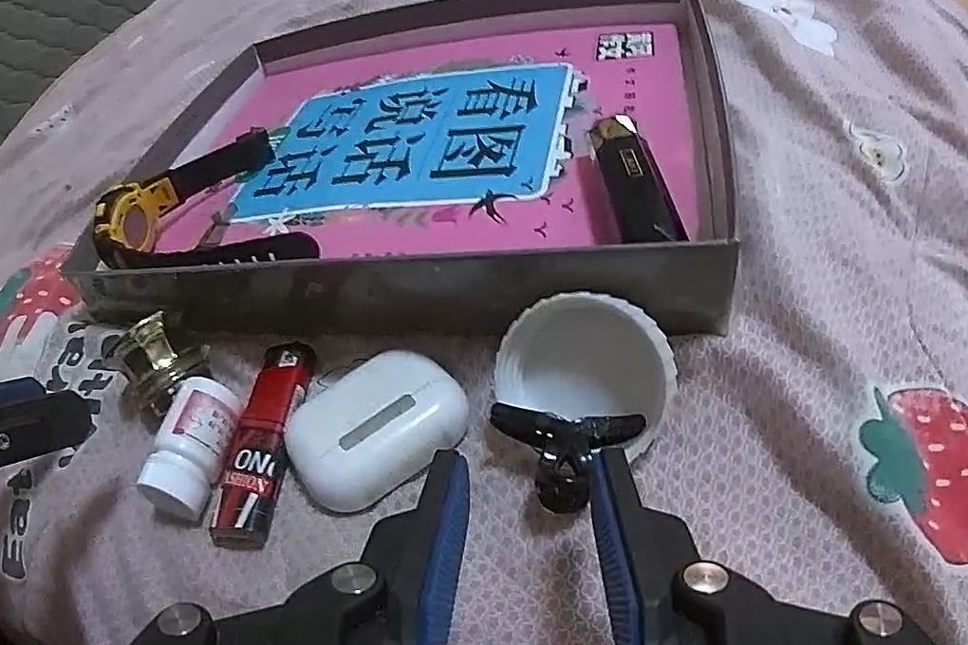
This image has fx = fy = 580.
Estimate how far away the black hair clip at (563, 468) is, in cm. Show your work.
Actual size ≈ 2.6 cm
Edges: (560, 513), (568, 420)
Apparent size = √((568 - 560)² + (513 - 420)²) = 93 px
Depth = focal length · actual size / apparent size = 580 · 2.6 / 93 = 16.2 cm
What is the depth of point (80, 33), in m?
0.585
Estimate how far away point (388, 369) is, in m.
0.188
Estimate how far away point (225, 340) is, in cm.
22.3
